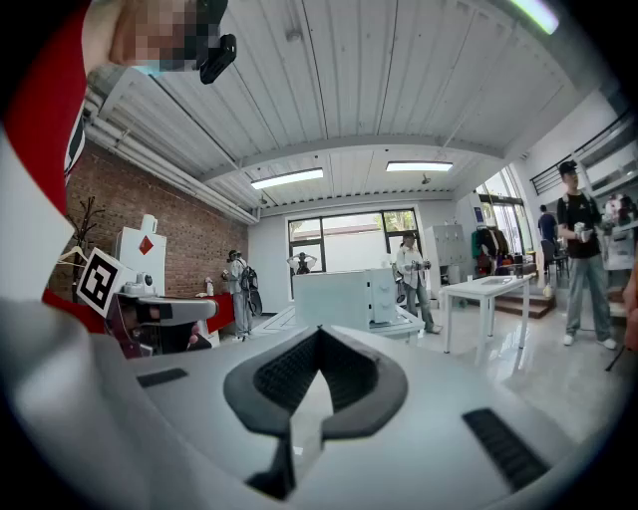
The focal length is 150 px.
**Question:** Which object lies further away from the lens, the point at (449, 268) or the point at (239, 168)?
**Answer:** In terms of distance to the camera, between the point at (449, 268) and the point at (239, 168) the larger belongs to the point at (449, 268).

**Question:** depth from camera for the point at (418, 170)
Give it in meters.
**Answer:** The camera depth at the point at (418, 170) is 2.55 m.

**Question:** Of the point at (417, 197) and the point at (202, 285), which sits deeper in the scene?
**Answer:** When the point at (417, 197) and the point at (202, 285) are compared by camera distance, the farther is the point at (417, 197).

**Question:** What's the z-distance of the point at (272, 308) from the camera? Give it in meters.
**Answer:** The z-distance from the camera to the point at (272, 308) is 3.64 m.

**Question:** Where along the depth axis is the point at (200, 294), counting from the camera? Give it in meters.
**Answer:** The camera depth at the point at (200, 294) is 2.17 m.

